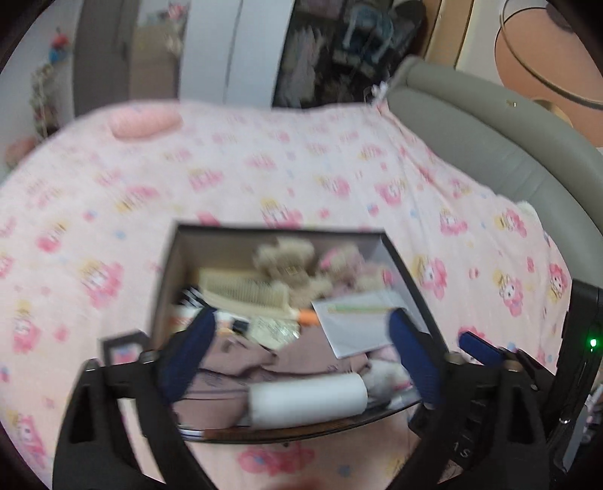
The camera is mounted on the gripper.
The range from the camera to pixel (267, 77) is 143.1 cm.
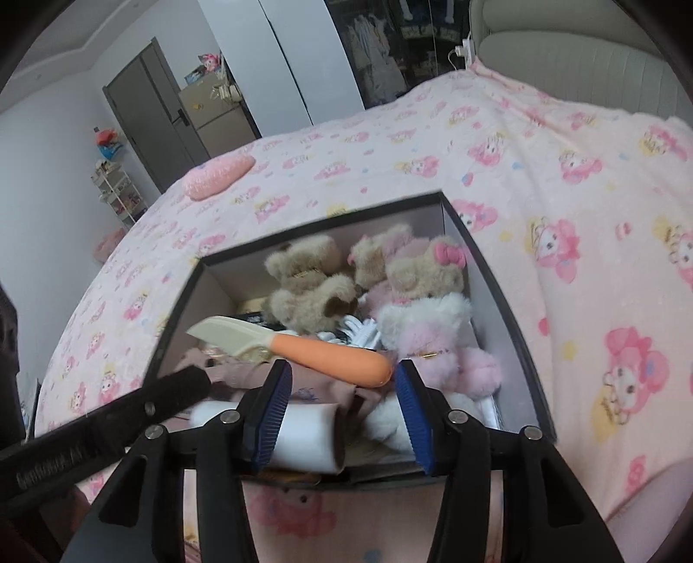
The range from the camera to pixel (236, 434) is 6.9 cm.
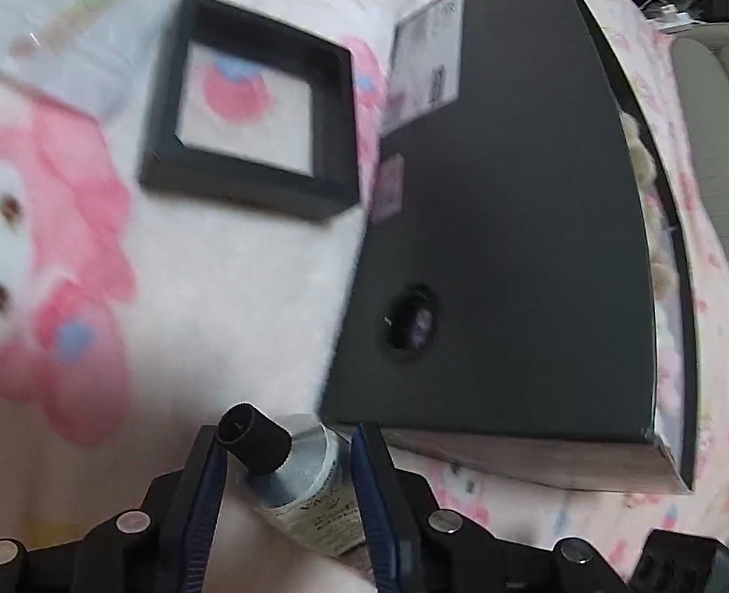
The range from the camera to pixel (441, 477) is 16.4 cm.
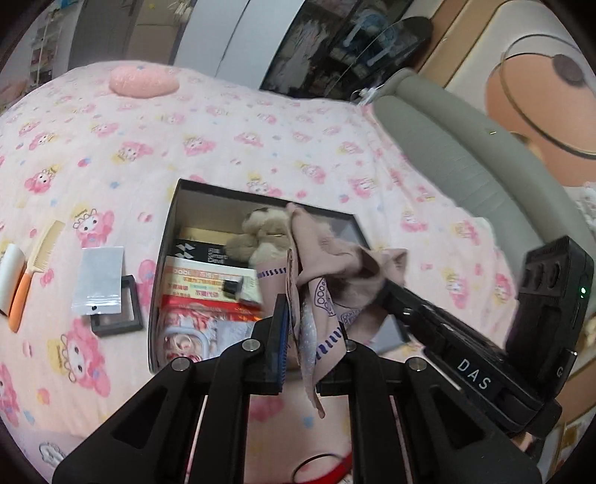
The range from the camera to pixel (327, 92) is 170.7 cm.
